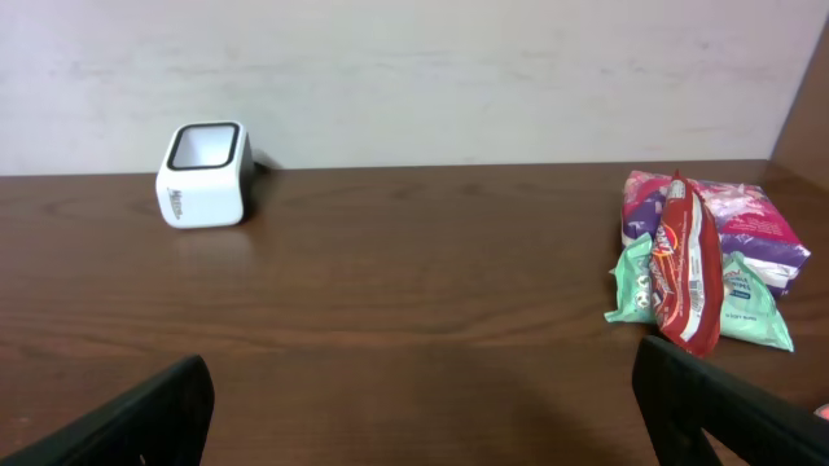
Measured at the fingertips, my distance to the green packet at (753, 322) is 33.0 centimetres.
Distance from the claw tips to the red wrapper at (687, 256) is estimated at 29.4 centimetres.
The left-right offset of the white barcode scanner at (205, 174) with respect to the end effector is 22.1 centimetres to the left.
Moving straight along its axis, the tool tip reaches the level of the white barcode scanner at (205, 174) after 35.6 centimetres.
